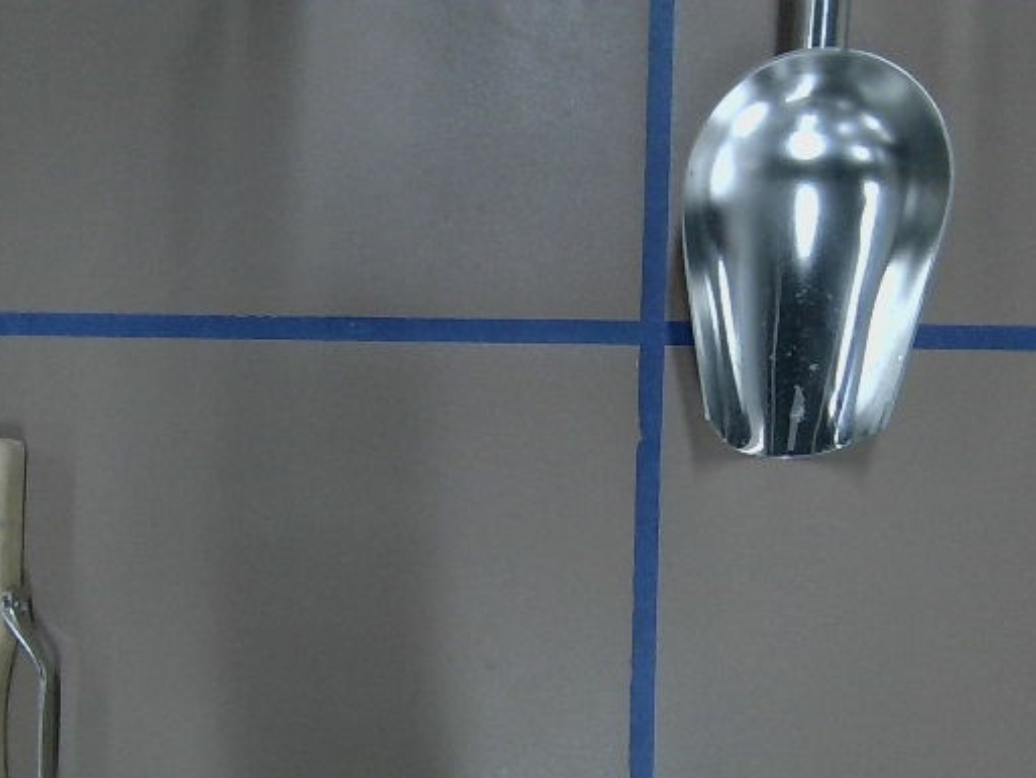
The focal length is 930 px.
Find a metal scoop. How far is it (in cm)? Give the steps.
Pixel: (818, 172)
Edges: (685, 228), (942, 228)
Size in the image = 942 - 685 = 257 px
Real size ≈ 9.2 cm
Distance from the camera = focal length * real size / size in the image = 930 * 9.2 / 257 = 33.3 cm
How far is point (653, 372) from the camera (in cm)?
38.0
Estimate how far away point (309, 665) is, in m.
0.387
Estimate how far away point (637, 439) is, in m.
0.381
